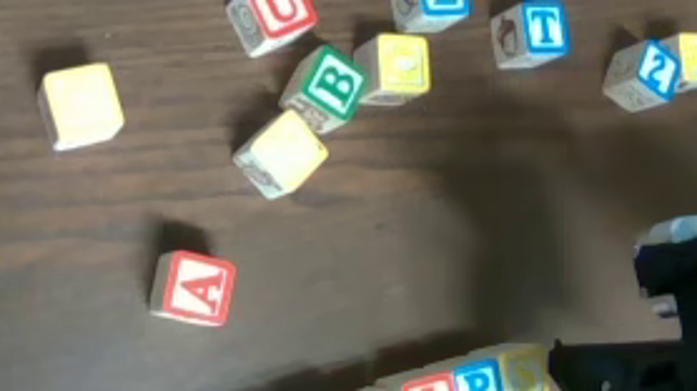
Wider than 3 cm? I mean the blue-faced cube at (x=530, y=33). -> yes
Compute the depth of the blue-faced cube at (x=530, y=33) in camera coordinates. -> 0.460 m
